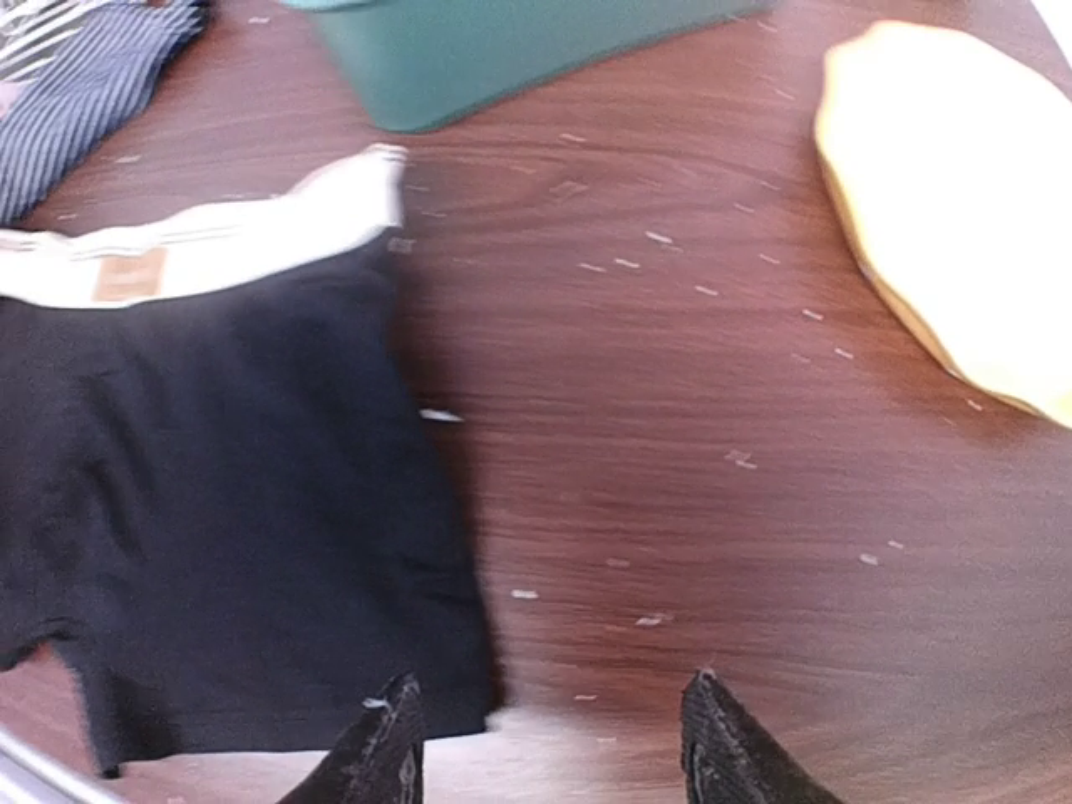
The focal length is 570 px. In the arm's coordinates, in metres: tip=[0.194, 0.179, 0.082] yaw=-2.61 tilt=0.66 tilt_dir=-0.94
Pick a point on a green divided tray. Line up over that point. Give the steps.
Green divided tray: at (426, 62)
Spot straight below the gripper: (572, 634)
Gap right in the image ≈ -0.043 m
Gap up in the image ≈ 0.190 m
Image right, in the arm's axes = (cos(yaw), sin(yaw)) = (cos(-2.61), sin(-2.61)) = (-0.862, -0.507)
Image up, in the arm's axes = (-sin(yaw), cos(yaw)) = (0.507, -0.862)
Move = gap right × image right + gap up × image up = -0.043 × (-0.862, -0.507) + 0.190 × (0.507, -0.862) = (0.133, -0.142) m
Goal = tip + move = (0.194, 0.179) + (0.133, -0.142) = (0.327, 0.037) m
Length of the move = √(0.133² + (-0.142)²) = 0.195 m
Lined up to begin with (within 0.02 m)? 0.195 ≥ 0.02, so no
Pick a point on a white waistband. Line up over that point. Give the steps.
White waistband: at (213, 247)
Spot straight below the gripper: (572, 634)
Gap right in the image ≈ -0.147 m
Gap up in the image ≈ 0.147 m
Image right, in the arm's axes = (cos(yaw), sin(yaw)) = (cos(-2.61), sin(-2.61)) = (-0.862, -0.507)
Image up, in the arm's axes = (-sin(yaw), cos(yaw)) = (0.507, -0.862)
Move = gap right × image right + gap up × image up = -0.147 × (-0.862, -0.507) + 0.147 × (0.507, -0.862) = (0.201, -0.052) m
Goal = tip + move = (0.194, 0.179) + (0.201, -0.052) = (0.395, 0.127) m
Length of the move = √(0.201² + (-0.052)²) = 0.208 m
Lined up to begin with (within 0.02 m)? 0.208 ≥ 0.02, so no
